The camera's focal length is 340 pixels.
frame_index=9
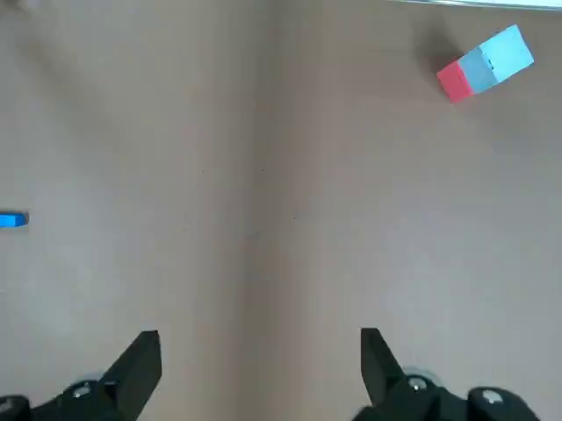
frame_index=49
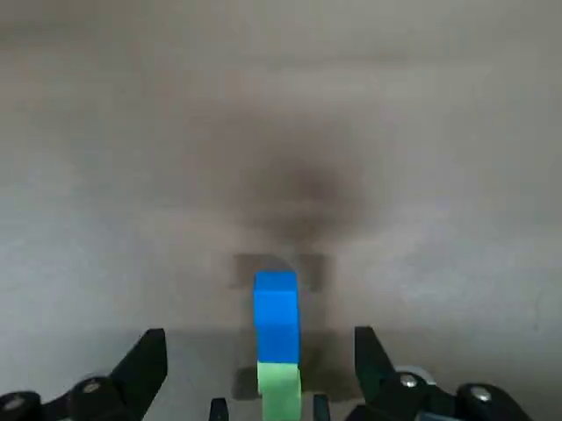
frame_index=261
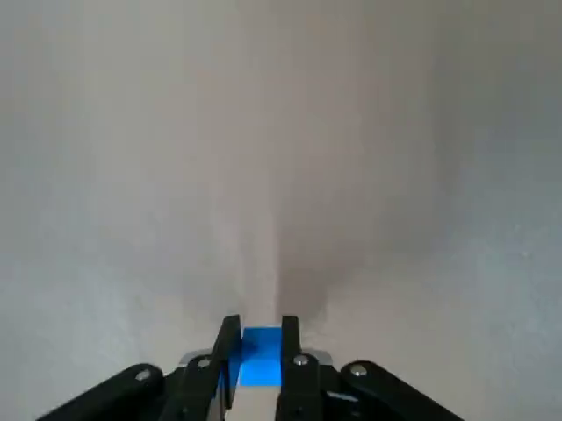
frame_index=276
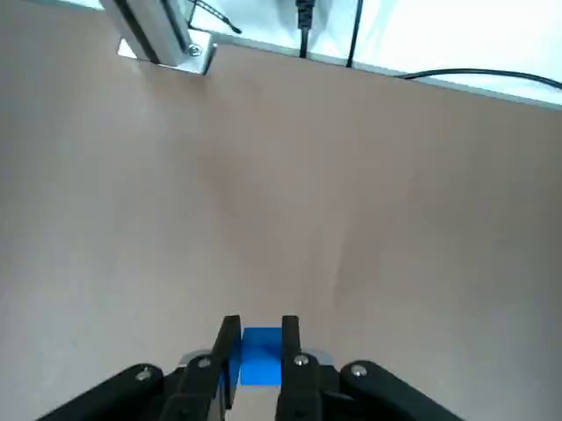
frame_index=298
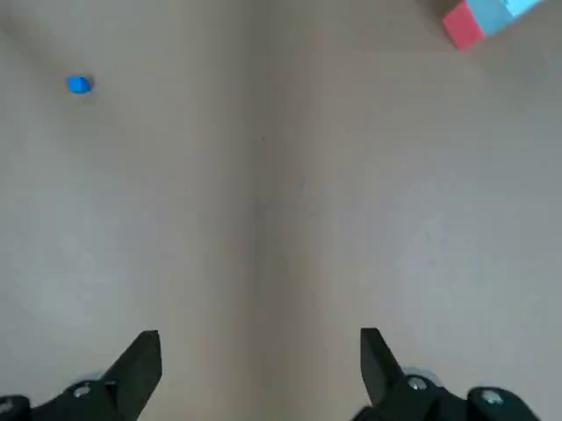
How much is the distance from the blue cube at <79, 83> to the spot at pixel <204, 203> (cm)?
26.6 cm
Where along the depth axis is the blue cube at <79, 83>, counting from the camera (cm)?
52.5 cm
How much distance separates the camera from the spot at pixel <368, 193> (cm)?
56.6 cm
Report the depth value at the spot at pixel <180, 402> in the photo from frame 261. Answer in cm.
8.3 cm
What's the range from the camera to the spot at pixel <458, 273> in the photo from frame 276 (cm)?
27.2 cm
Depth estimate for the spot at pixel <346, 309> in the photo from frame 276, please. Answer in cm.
26.7 cm
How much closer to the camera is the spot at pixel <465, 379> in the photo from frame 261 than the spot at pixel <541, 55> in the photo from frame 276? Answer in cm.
11.1 cm
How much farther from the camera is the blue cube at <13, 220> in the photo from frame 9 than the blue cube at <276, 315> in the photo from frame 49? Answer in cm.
43.6 cm
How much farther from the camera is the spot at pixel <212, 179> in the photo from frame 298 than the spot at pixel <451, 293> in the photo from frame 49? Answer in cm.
39.6 cm
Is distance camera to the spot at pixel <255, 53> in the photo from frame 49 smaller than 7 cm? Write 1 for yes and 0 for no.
0
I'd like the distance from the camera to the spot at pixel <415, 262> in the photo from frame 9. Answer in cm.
60.3 cm
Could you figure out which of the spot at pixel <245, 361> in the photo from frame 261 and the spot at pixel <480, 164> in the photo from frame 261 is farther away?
the spot at pixel <480, 164> in the photo from frame 261
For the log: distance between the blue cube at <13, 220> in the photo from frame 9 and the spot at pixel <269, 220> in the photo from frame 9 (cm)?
43.3 cm
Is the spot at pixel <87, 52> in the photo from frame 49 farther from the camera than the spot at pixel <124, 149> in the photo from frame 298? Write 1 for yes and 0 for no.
0
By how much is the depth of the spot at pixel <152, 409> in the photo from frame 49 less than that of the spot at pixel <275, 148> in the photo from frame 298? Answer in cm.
36.6 cm
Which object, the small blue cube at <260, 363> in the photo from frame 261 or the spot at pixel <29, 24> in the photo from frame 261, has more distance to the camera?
the spot at pixel <29, 24> in the photo from frame 261
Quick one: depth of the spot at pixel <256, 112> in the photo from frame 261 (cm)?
19.4 cm
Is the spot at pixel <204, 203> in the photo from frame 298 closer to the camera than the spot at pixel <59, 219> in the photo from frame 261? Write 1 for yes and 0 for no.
0
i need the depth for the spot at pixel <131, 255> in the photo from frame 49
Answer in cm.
16.4 cm
